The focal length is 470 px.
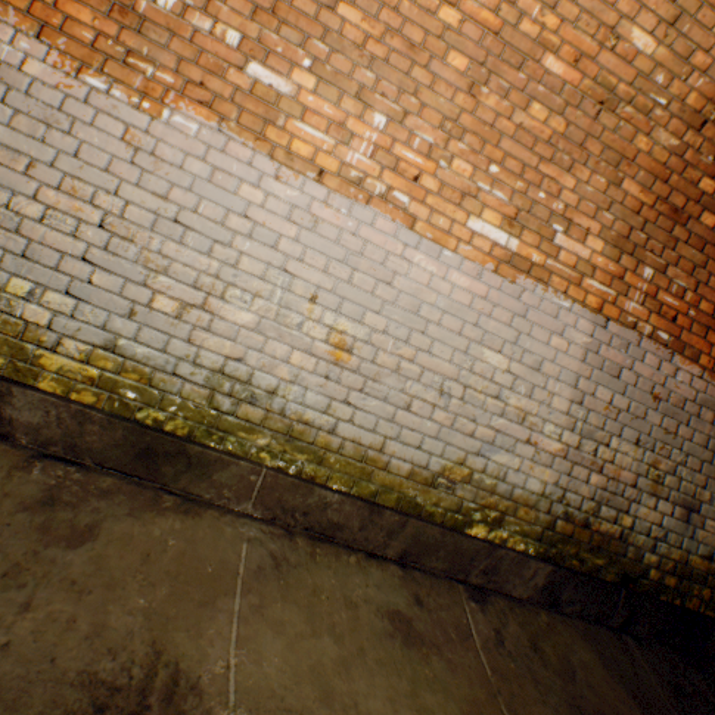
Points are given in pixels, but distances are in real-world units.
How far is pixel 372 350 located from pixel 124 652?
1751 mm

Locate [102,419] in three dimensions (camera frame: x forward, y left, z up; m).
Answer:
(2.26, 1.22, -0.28)

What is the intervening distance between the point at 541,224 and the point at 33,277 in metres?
2.96

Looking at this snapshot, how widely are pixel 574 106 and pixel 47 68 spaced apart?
10.0ft

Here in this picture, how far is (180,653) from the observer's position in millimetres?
1723

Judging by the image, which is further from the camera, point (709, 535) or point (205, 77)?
point (709, 535)

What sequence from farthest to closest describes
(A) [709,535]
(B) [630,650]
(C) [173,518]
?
(A) [709,535] → (B) [630,650] → (C) [173,518]

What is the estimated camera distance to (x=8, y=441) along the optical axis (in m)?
2.12

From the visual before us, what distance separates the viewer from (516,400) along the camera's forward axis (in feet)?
10.2

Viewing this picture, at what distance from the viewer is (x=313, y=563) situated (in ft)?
7.85

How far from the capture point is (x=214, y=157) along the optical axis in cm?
245

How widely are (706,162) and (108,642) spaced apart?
14.1ft

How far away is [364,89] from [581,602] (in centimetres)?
343

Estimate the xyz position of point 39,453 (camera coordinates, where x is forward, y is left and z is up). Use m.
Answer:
(2.13, 1.43, -0.42)

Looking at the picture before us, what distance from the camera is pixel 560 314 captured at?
3172 mm

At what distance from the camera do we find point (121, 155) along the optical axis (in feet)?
7.58

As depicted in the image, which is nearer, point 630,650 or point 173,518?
point 173,518

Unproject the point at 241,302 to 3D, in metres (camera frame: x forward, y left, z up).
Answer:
(2.54, 0.64, 0.31)

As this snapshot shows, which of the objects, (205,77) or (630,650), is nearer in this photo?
(205,77)

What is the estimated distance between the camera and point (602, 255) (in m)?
3.23

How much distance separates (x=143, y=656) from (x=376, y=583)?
117 cm

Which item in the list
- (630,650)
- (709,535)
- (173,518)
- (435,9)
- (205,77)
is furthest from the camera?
(709,535)

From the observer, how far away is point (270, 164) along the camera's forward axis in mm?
2538
